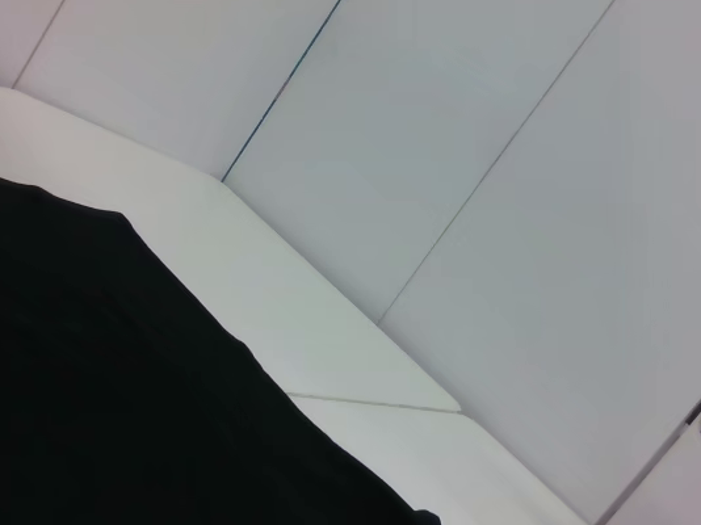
What is the depth value of the surface at (474, 247)? No need to be exact.
Approximately 1.04 m.

How far away from the viewer does the surface at (156, 184) sit? No need to be exact.
Approximately 1.01 m.

I want to know how far the surface at (548, 277) is from the camera. No need to be exact.
Approximately 0.98 m.

How far are the surface at (88, 198) and the surface at (156, 184) from each other? No need to be exact.
Approximately 0.22 m.

